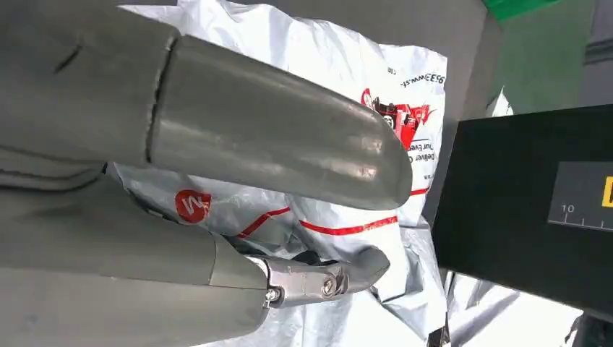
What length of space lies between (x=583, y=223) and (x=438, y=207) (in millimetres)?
108

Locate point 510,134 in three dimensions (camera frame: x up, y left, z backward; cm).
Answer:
(3.5, -17.2, -26.2)

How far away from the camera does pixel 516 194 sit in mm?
243

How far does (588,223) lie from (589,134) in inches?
2.49

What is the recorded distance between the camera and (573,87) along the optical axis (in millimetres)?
474

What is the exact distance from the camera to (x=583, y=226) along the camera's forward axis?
0.669 ft

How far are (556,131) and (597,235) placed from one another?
0.08 meters

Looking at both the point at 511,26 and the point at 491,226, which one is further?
the point at 511,26

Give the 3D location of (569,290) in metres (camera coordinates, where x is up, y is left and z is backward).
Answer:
(-0.074, -0.169, -0.199)

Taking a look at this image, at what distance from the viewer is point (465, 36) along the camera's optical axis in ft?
1.00

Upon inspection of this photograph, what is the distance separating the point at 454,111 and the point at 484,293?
0.588 feet

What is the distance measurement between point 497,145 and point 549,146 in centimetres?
3.8

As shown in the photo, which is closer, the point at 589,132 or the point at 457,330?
the point at 589,132

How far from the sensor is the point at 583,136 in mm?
219

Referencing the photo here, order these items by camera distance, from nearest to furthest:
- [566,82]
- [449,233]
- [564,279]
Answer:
[564,279]
[449,233]
[566,82]

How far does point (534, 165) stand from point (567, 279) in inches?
3.36

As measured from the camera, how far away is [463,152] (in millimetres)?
291

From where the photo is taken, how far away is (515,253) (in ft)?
0.76

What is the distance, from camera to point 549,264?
212 mm

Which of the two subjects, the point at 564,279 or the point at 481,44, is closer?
the point at 564,279

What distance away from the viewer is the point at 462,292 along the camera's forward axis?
31.1cm

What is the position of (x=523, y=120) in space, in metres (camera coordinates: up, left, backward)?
(0.046, -0.180, -0.257)

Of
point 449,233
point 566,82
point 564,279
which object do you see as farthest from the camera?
point 566,82
